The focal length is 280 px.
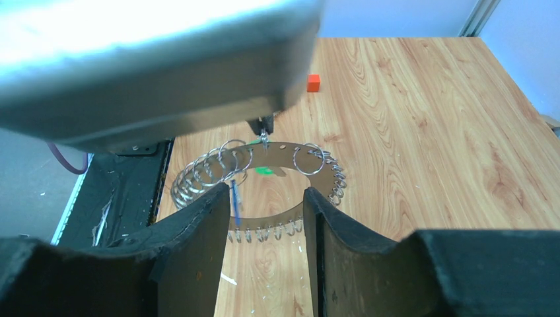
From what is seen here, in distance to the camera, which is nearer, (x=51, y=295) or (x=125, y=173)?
(x=51, y=295)

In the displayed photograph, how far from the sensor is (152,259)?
0.061 metres

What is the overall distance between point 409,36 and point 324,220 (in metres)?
0.827

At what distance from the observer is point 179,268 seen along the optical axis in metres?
0.072

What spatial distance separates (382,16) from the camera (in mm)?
712

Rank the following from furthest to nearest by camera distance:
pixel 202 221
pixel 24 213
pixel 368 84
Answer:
pixel 368 84 > pixel 24 213 > pixel 202 221

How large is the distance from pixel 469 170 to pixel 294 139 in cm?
30.4

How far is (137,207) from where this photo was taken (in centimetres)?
43.0

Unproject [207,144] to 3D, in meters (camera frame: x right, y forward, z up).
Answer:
(-0.124, 0.505, 0.022)

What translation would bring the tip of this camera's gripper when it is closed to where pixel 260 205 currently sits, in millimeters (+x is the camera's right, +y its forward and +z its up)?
(-20, 289, -56)

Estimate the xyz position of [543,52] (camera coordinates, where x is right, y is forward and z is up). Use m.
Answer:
(0.539, 0.568, 0.211)

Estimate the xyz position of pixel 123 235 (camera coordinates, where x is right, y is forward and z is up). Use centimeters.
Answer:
(-22.2, 40.5, -11.3)

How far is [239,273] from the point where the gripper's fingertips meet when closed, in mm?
271

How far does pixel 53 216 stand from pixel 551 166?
815 millimetres

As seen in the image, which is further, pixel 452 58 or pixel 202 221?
pixel 452 58

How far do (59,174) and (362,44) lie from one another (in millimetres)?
679

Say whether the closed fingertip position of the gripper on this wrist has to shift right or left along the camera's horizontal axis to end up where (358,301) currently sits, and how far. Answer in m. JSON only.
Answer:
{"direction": "right", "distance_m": 0.022}

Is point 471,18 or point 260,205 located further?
point 471,18

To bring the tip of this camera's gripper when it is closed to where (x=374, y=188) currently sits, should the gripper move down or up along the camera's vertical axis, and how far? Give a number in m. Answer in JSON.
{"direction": "down", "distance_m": 0.033}

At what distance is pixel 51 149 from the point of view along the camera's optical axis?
0.465m

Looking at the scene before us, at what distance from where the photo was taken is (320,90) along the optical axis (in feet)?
1.937

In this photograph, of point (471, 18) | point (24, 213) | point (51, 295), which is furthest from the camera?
point (471, 18)

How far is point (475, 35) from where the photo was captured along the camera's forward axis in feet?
2.436

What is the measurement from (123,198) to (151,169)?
2.42 inches

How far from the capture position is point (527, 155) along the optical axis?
1.637 feet

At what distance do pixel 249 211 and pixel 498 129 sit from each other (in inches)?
19.36

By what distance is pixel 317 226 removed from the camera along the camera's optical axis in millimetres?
90
